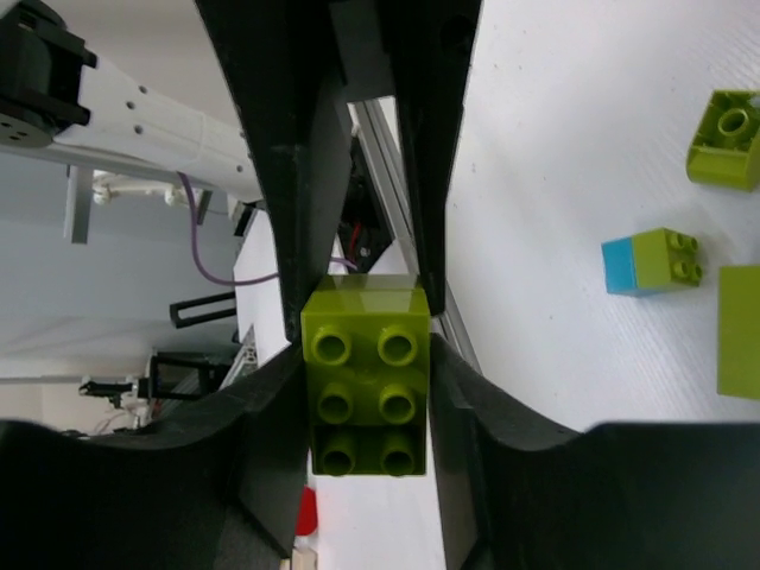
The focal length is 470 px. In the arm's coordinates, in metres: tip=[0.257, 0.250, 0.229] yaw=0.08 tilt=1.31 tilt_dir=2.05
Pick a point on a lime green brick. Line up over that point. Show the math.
Lime green brick: at (666, 264)
Spot straight below the gripper: (693, 362)
Error right in the image ≈ 0.007 m (measured in the arm's xy plane; from this camera angle, the point appears left of the landing spot)
Error up in the image ≈ 0.052 m
Image right, in the arm's axes = (cos(yaw), sin(yaw)) = (cos(0.08), sin(0.08)) = (0.997, 0.080)
Image up, in the arm's axes = (-sin(yaw), cos(yaw)) = (-0.080, 0.997)
Move = error right × image right + error up × image up = 0.007 × (0.997, 0.080) + 0.052 × (-0.080, 0.997) = (0.003, 0.052) m
New position = tip + move = (0.257, 0.250) + (0.003, 0.052) = (0.260, 0.302) m
Distance to move = √(0.003² + 0.052²) = 0.052 m
Lined up already (within 0.02 m)? 0.052 ≥ 0.02, so no
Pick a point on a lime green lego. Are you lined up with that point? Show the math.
Lime green lego: at (365, 323)
Spot straight below the gripper: (693, 362)
Error right in the image ≈ 0.029 m (measured in the arm's xy plane; from this camera angle, the point appears left of the landing spot)
Error up in the image ≈ 0.001 m
Image right, in the arm's axes = (cos(yaw), sin(yaw)) = (cos(0.08), sin(0.08)) = (0.997, 0.080)
Image up, in the arm's axes = (-sin(yaw), cos(yaw)) = (-0.080, 0.997)
Move = error right × image right + error up × image up = 0.029 × (0.997, 0.080) + 0.001 × (-0.080, 0.997) = (0.029, 0.003) m
New position = tip + move = (0.257, 0.250) + (0.029, 0.003) = (0.286, 0.253) m
Distance to move = √(0.029² + 0.003²) = 0.029 m
Lined up (within 0.02 m)? 0.029 ≥ 0.02, so no
